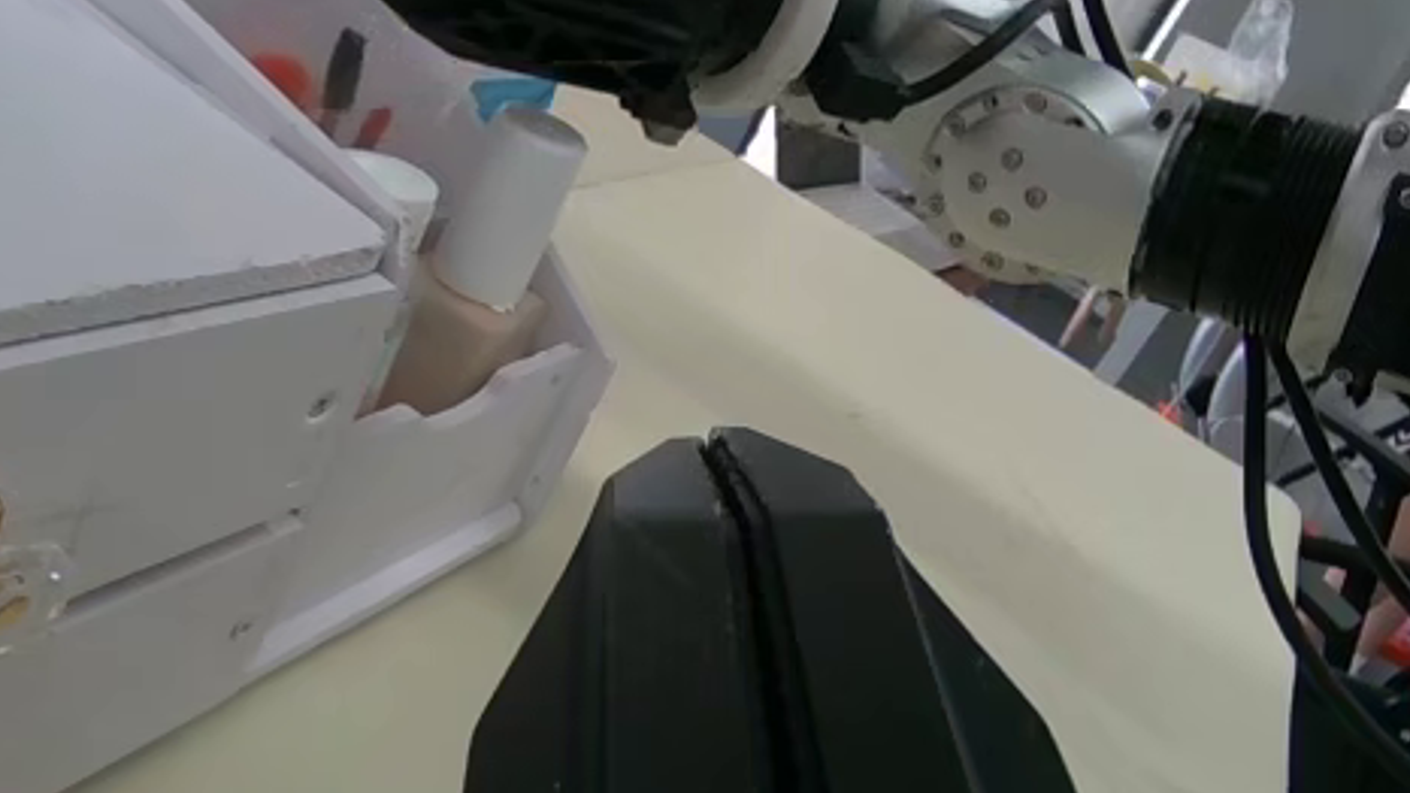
Operator: the white cap located at (491, 246), width
Use meters.
Robot: 0.021 m
Operator: Can u tell how long the white cap located at (491, 246) is
Use meters.
Robot: 0.048 m
Operator: Camera distance of the beige foundation bottle located at (476, 313)? Use meters.
Robot: 0.291 m
